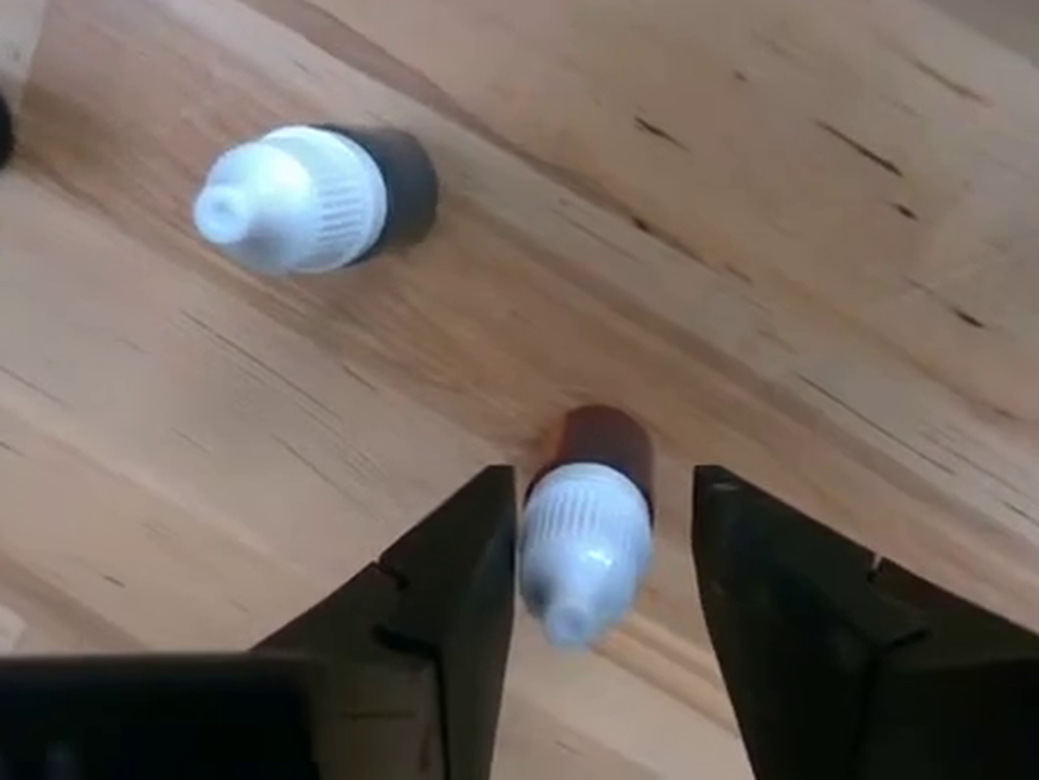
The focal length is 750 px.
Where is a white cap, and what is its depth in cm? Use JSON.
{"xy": [292, 200], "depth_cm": 7.9}
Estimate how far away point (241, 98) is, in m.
0.116
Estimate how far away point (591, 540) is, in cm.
9.2
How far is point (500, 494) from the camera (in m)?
0.094
